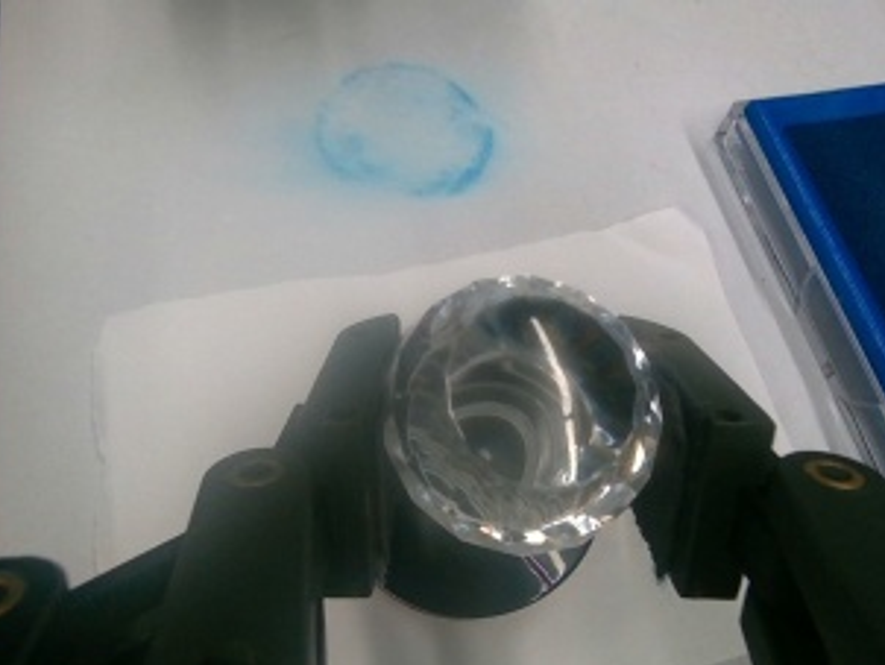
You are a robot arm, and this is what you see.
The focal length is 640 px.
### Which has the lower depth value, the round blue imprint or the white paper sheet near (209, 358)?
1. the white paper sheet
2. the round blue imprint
1

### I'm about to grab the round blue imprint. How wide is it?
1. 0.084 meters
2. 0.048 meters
2

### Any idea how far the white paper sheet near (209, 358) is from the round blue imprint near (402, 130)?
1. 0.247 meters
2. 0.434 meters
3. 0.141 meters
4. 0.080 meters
4

